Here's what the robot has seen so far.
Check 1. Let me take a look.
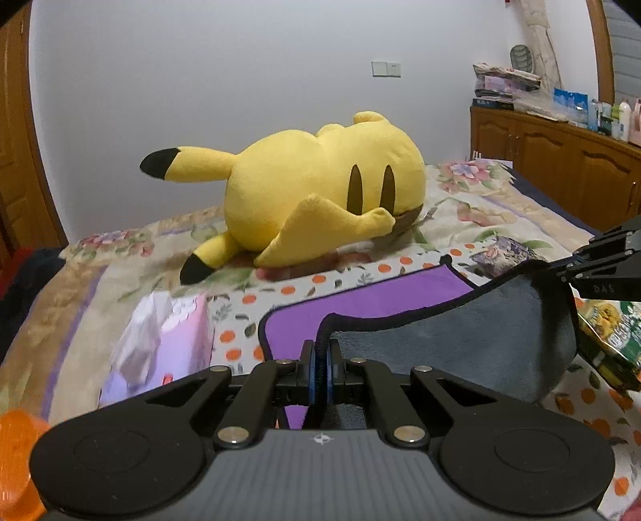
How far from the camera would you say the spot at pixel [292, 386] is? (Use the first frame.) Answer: 0.095 m.
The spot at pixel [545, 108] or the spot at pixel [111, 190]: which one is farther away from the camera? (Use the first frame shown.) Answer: The spot at pixel [111, 190].
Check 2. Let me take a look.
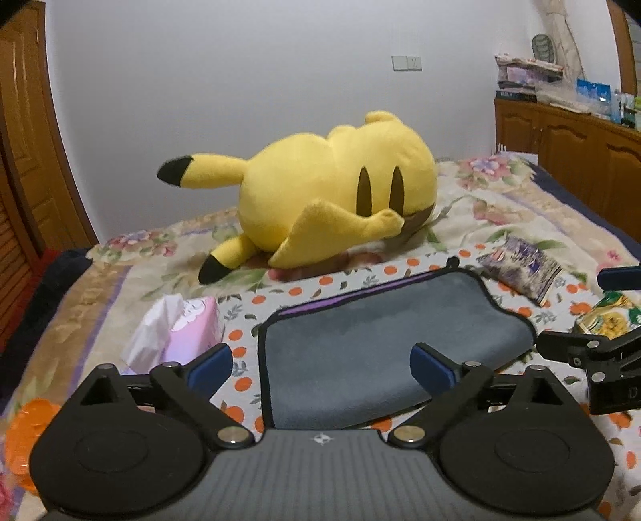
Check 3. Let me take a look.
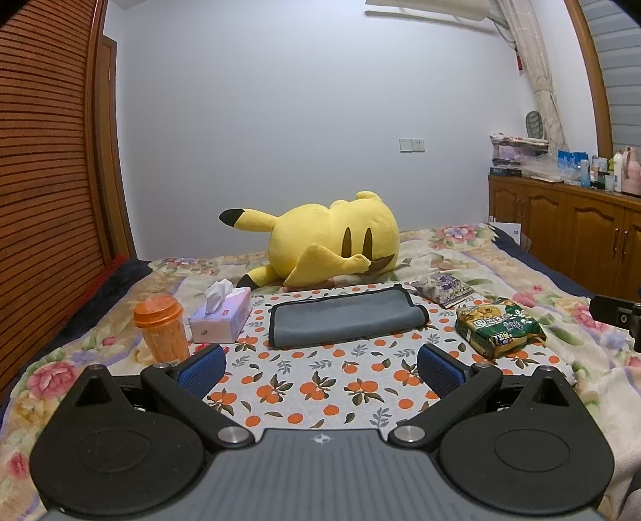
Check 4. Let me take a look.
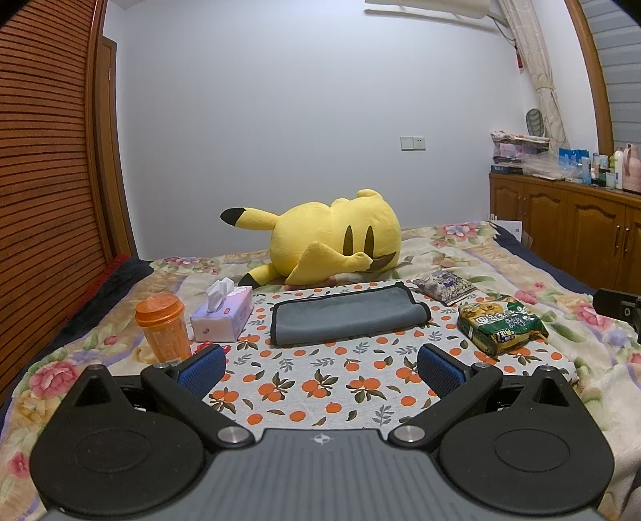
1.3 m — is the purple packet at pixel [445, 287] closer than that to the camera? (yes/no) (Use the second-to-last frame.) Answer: Yes.
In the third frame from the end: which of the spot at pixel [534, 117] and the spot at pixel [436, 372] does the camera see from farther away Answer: The spot at pixel [534, 117].
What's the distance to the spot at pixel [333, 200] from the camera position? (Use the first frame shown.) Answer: 0.492 m.
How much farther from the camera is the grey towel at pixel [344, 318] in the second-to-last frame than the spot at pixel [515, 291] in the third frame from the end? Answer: 0.220 m.
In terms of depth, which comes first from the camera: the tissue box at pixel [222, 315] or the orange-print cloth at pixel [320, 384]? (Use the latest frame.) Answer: The orange-print cloth.
